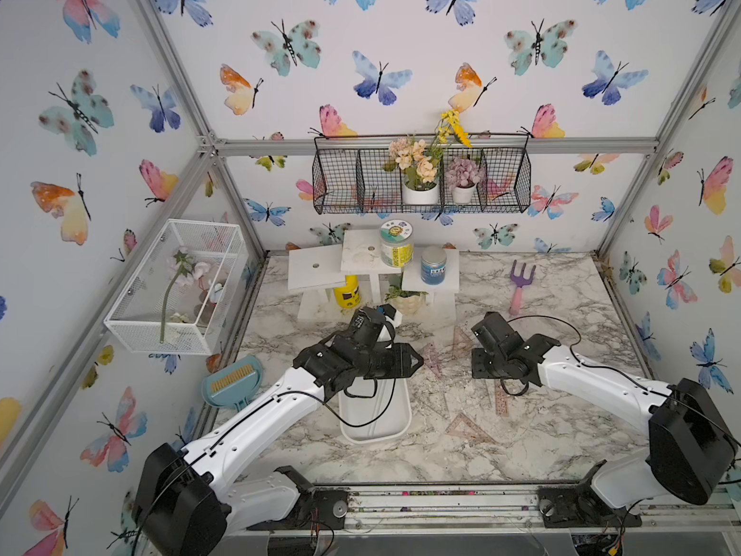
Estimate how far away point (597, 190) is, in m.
1.079
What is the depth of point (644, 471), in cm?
50.9
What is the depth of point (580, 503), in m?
0.673
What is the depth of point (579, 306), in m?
1.097
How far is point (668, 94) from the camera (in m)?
0.875
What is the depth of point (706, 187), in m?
0.826
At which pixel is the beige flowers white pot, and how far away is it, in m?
(418, 161), 0.821 m
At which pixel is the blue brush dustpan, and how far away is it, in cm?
(229, 387), 92.0 cm
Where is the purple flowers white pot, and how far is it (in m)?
(463, 174), 0.909 m
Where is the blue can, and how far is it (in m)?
(433, 259), 0.887 m
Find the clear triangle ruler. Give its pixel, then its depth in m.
(438, 401), 0.909 m
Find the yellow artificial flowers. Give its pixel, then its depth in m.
(452, 116), 0.830 m
